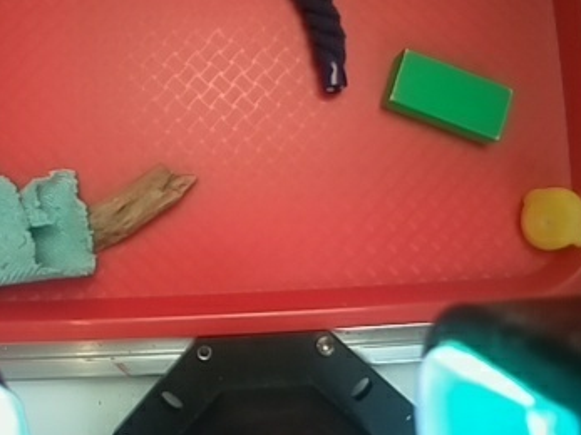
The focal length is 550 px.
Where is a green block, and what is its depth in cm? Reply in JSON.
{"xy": [449, 94], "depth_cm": 30.0}
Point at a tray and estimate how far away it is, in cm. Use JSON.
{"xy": [54, 2], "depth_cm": 30.9}
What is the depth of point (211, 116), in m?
0.31
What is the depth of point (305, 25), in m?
0.31
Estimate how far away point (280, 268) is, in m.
0.30
